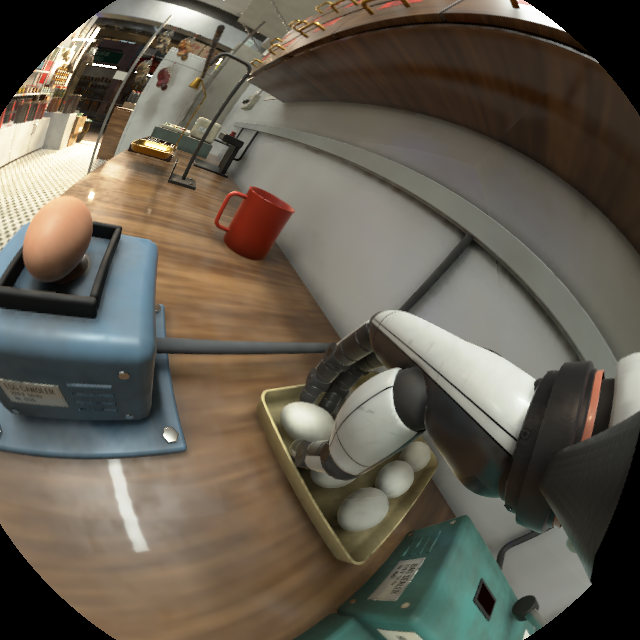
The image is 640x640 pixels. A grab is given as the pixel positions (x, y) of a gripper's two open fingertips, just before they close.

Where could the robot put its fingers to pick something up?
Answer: [[333, 490], [375, 527]]

